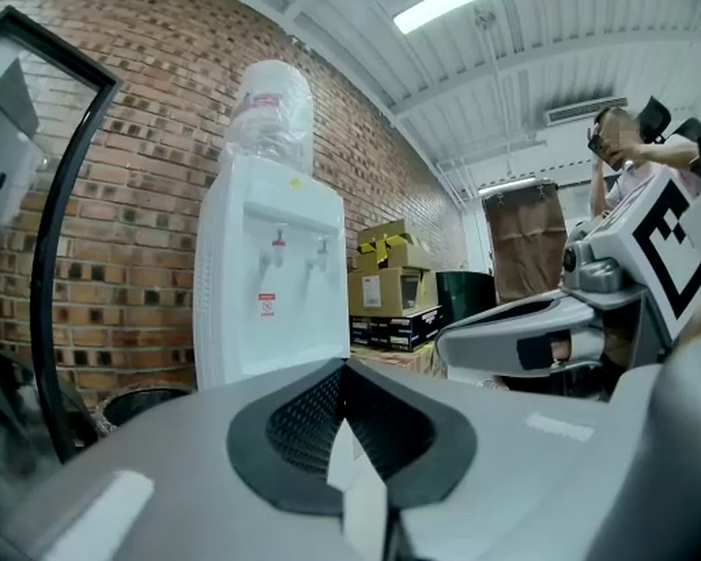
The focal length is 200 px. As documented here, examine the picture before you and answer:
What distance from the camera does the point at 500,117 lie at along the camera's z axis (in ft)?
7.059

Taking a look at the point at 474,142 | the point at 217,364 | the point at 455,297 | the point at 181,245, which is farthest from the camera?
the point at 474,142

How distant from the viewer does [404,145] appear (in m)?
2.160

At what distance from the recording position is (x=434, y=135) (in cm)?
263.3

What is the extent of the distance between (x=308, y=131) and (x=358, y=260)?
685 millimetres

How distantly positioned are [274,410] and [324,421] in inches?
1.55

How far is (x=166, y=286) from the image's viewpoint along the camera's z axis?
1.617ft

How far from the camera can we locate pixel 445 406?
65 millimetres

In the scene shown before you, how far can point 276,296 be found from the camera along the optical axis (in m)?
0.383

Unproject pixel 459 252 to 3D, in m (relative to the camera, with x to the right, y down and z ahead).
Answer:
(2.122, -0.510, 3.721)

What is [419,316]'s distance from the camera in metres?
0.965

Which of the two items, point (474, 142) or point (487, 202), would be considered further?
point (474, 142)

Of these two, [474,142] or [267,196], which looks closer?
[267,196]

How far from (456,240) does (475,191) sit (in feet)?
4.833

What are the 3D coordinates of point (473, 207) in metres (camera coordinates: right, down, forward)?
(2.732, -1.556, 4.003)

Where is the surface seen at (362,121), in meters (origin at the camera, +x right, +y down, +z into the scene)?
(0.118, -1.341, 1.444)

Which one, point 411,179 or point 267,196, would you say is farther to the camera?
point 411,179

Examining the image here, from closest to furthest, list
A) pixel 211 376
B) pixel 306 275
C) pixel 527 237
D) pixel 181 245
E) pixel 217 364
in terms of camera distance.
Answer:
pixel 217 364 → pixel 211 376 → pixel 306 275 → pixel 181 245 → pixel 527 237

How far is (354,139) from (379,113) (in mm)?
839

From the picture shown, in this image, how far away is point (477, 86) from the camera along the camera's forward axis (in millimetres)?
1611

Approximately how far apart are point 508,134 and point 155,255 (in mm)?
4369

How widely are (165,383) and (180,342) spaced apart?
0.451ft

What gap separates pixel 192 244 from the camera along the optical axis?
0.556m
